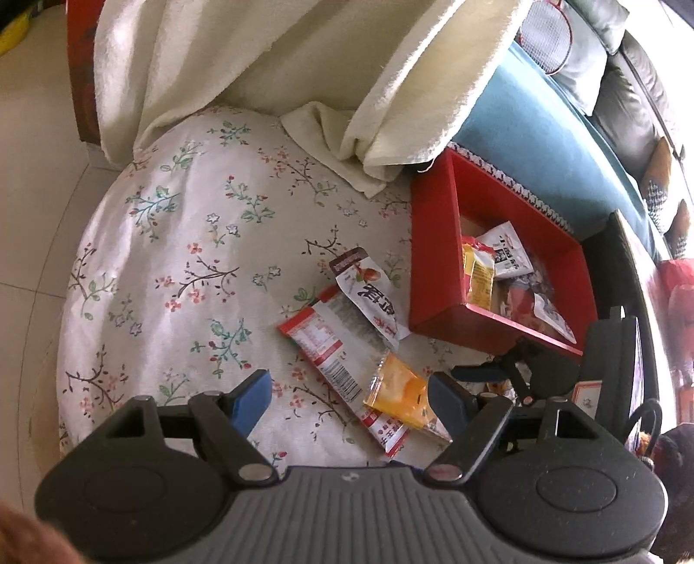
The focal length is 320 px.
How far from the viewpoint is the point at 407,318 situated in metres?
0.287

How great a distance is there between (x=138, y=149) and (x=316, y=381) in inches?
12.29

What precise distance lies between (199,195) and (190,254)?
53mm

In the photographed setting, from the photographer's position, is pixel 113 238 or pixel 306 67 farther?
pixel 306 67

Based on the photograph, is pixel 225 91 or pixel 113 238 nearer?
pixel 113 238

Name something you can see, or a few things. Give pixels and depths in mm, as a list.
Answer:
- red box [433, 243]: 284 mm
- dark table [624, 268]: 348 mm
- floral cushion [182, 243]: 212 mm
- blue sofa seat [542, 144]: 293 mm
- cream towel [369, 130]: 257 mm

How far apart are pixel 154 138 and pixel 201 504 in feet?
1.140

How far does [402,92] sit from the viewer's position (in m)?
0.234

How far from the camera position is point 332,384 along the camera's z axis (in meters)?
0.228

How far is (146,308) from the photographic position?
0.189 metres

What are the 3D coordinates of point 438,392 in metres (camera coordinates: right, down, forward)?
(0.036, 0.037, 0.123)

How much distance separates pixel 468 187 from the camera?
34.2 cm

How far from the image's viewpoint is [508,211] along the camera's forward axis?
36.5cm

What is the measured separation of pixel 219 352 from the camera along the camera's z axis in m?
0.206

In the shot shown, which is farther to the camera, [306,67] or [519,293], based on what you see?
[519,293]

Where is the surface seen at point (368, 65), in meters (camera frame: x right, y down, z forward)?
(0.017, -0.212, 0.235)

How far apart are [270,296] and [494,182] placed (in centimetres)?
27.9

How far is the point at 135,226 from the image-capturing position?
0.203 metres
